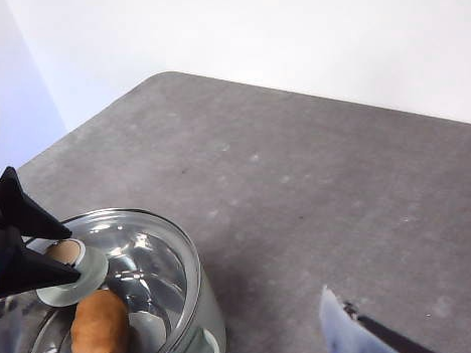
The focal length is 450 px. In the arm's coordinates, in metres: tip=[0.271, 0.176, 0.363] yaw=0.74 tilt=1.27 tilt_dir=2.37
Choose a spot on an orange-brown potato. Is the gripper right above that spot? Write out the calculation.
Orange-brown potato: pixel (99, 330)
Going straight down, the gripper lands: below the picture
Offset right in the picture: about -0.121 m
Offset up in the picture: about 0.193 m
Picture right, in the arm's axes = (cos(yaw), sin(yaw)) = (cos(0.74), sin(0.74)) = (0.738, 0.674)
Picture up, in the arm's axes = (-sin(yaw), cos(yaw)) = (-0.674, 0.738)
Move = offset right * picture right + offset up * picture up = -0.121 * (0.738, 0.674) + 0.193 * (-0.674, 0.738) = (-0.219, 0.061) m
Goal = tip + move = (0.271, 0.176) + (-0.219, 0.061) = (0.052, 0.237) m
Distance to move = sqrt((-0.219)^2 + 0.061^2) = 0.227 m
Lined up (within 0.02 m)? 0.227 >= 0.02, so no
